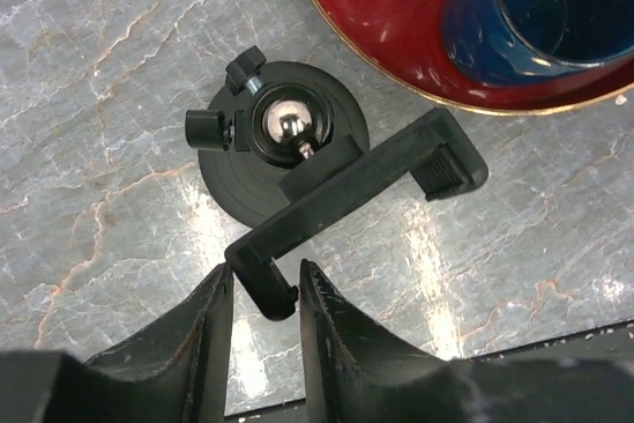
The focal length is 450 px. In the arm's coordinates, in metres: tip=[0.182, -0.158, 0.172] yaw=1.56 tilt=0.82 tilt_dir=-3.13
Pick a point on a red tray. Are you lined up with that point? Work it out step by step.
Red tray: pixel (392, 30)
Going straight down, the gripper lands at: (265, 274)
Gap right in the image ≈ 0.078 m
Gap up in the image ≈ 0.131 m
Image right, in the arm's axes = (cos(yaw), sin(yaw)) = (cos(1.56), sin(1.56)) = (0.011, 1.000)
Image up, in the arm's axes = (-sin(yaw), cos(yaw)) = (-1.000, 0.011)
Move = gap right × image right + gap up × image up = 0.078 × (0.011, 1.000) + 0.131 × (-1.000, 0.011) = (-0.130, 0.079) m
New position = tip + move = (0.182, -0.158) + (-0.130, 0.079) = (0.052, -0.079) m
Length of the move = √((-0.130)² + 0.079²) = 0.152 m
Lined up (within 0.02 m)? 0.152 ≥ 0.02, so no
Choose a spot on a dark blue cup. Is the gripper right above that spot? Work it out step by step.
Dark blue cup: pixel (539, 10)
Going straight down, the gripper lands at: (265, 274)
Gap right in the image ≈ 0.168 m
Gap up in the image ≈ 0.139 m
Image right, in the arm's axes = (cos(yaw), sin(yaw)) = (cos(1.56), sin(1.56)) = (0.011, 1.000)
Image up, in the arm's axes = (-sin(yaw), cos(yaw)) = (-1.000, 0.011)
Move = gap right × image right + gap up × image up = 0.168 × (0.011, 1.000) + 0.139 × (-1.000, 0.011) = (-0.137, 0.170) m
New position = tip + move = (0.182, -0.158) + (-0.137, 0.170) = (0.045, 0.012) m
Length of the move = √((-0.137)² + 0.170²) = 0.218 m
Lined up (within 0.02 m)? 0.218 ≥ 0.02, so no
